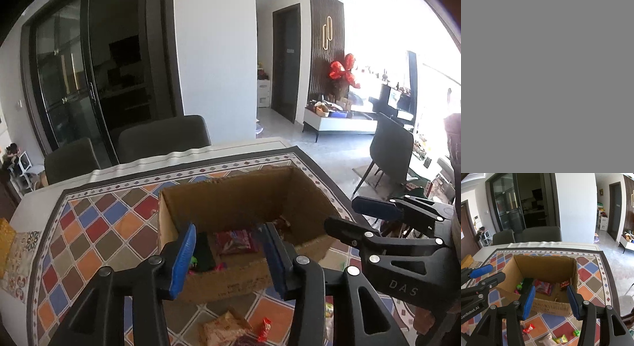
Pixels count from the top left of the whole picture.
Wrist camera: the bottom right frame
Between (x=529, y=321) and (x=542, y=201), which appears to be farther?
(x=542, y=201)

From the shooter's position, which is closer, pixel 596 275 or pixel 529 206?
pixel 596 275

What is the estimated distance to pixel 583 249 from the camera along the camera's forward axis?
525mm

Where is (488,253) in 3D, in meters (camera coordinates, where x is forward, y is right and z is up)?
(0.715, -0.639, 0.077)

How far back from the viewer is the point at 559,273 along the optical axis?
0.291m

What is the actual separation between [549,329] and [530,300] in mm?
213

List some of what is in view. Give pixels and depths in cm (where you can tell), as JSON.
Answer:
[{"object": "colourful checked mat", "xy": [589, 274], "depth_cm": 35.4}, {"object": "red candy", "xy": [528, 328], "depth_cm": 19.0}, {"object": "yellow box", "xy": [465, 261]}, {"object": "small wrapped candy", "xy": [565, 283], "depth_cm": 30.2}]

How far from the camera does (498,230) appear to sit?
165.8 cm

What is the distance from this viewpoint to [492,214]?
4.444 ft

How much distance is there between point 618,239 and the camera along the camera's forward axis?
66.04 inches

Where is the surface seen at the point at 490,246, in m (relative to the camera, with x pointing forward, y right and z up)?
(0.856, -0.724, 0.178)

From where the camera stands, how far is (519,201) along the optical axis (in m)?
1.181

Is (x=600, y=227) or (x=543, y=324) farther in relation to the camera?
(x=600, y=227)

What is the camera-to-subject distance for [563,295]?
0.291m

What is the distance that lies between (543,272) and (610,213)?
11.026ft

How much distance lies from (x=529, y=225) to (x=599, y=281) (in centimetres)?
349.6

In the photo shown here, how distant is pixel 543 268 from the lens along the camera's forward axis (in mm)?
296

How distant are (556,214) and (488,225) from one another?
1697 mm
